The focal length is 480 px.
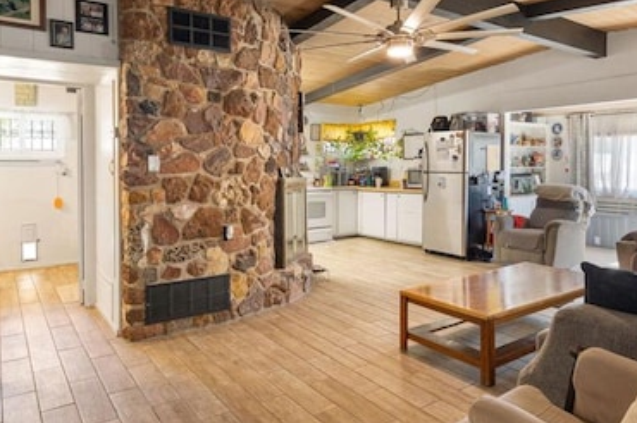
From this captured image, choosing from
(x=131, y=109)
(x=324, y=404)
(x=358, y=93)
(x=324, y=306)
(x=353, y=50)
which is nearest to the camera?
(x=324, y=404)

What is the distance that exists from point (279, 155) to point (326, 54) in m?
1.89

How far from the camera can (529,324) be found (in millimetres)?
3748

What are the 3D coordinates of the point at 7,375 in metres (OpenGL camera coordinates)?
(-1.89, -0.99, -3.22)

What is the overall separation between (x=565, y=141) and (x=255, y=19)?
5.24m

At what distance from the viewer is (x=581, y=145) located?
22.0 feet

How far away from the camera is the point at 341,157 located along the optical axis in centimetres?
853

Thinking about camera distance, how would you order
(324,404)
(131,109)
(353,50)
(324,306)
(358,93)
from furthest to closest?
1. (358,93)
2. (353,50)
3. (324,306)
4. (131,109)
5. (324,404)

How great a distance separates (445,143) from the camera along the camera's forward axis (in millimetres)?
6314

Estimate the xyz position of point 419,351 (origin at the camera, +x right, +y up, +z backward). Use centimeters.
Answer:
(71, -95, -336)

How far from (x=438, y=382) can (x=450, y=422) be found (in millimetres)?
440

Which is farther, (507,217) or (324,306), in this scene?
(507,217)

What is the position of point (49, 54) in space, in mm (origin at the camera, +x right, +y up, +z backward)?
(-1821, 1087, -3285)

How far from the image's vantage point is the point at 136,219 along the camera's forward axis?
144 inches

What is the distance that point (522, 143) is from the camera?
677 cm

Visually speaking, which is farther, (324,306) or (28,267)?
(28,267)

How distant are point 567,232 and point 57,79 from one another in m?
5.17

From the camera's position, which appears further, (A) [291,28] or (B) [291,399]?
(A) [291,28]

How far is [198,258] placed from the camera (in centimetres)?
393

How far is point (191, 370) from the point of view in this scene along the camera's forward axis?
3216 mm

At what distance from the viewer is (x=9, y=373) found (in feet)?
10.6

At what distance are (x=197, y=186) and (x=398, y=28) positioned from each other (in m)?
1.98

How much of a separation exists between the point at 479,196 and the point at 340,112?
323 cm
